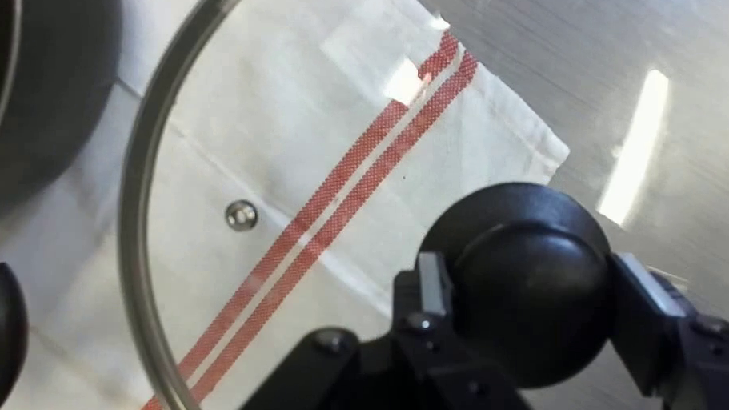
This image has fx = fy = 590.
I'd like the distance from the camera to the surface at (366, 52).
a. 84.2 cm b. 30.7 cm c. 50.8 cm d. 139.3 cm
b.
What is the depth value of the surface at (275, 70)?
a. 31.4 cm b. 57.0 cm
a.
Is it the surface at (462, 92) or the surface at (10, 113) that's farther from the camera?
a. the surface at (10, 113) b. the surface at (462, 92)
b.
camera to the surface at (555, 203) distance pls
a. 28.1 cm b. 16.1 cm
b.
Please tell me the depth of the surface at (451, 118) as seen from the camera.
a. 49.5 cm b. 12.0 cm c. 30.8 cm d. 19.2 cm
c.
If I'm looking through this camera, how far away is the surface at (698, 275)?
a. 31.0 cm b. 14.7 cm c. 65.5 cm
a.
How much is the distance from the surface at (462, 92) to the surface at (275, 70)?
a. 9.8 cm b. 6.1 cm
a.
